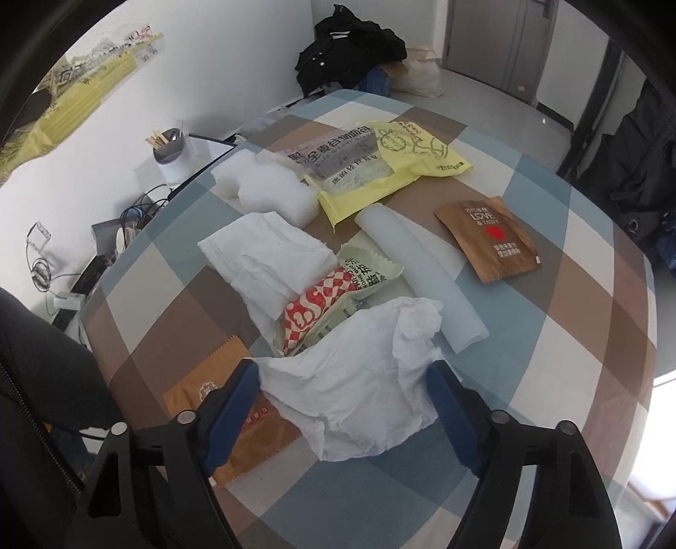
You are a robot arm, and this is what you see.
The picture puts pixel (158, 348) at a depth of 12.8 centimeters.
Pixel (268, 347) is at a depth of 12.8 centimeters.
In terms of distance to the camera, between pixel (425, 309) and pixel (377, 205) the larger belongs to pixel (377, 205).
